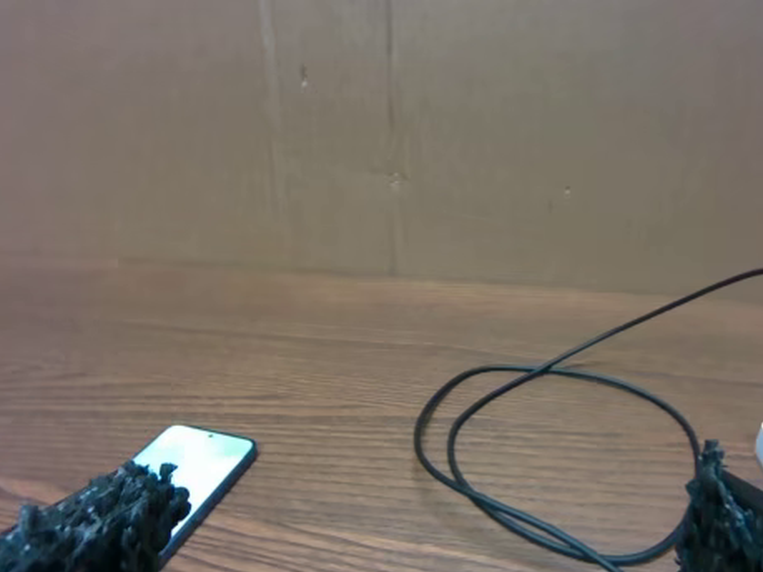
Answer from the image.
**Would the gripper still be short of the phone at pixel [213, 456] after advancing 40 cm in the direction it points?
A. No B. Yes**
A.

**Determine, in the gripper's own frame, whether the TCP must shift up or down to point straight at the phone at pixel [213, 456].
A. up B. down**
B.

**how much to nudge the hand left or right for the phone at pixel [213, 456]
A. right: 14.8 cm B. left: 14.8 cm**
B.

